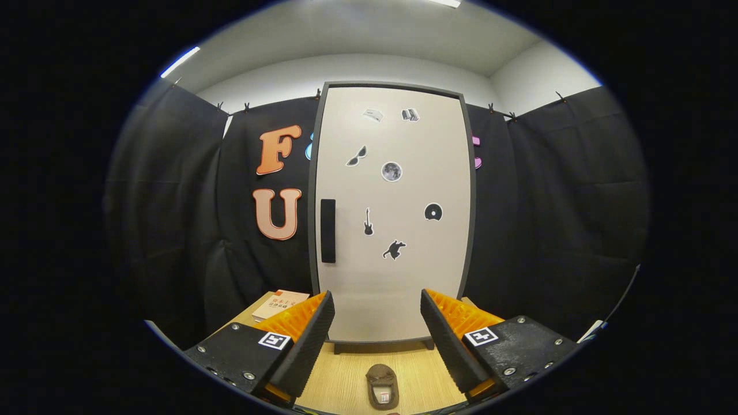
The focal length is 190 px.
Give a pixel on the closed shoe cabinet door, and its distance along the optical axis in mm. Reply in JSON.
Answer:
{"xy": [392, 218], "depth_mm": 367}

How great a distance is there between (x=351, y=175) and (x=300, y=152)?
68.4 centimetres

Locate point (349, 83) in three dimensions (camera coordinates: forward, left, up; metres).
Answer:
(0.332, 0.057, 0.349)

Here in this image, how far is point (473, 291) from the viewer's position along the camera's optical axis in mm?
1010

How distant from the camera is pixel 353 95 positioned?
341mm

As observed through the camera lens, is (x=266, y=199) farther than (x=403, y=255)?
Yes

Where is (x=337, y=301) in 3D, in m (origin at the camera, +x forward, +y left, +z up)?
(0.377, 0.082, -0.223)

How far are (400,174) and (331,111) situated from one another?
0.721 ft

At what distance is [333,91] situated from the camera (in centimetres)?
33.7

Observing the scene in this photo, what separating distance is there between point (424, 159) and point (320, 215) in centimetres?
24.2

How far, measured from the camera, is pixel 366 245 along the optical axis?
1.210 feet

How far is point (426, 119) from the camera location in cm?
35.4

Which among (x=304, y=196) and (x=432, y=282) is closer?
(x=432, y=282)

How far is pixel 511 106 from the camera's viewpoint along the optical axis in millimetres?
836

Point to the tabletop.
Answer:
[345, 374]

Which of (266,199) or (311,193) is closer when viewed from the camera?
(311,193)

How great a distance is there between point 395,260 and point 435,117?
14.49 inches

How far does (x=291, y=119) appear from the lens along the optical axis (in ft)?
2.843

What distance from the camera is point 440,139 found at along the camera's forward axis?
35.9 centimetres
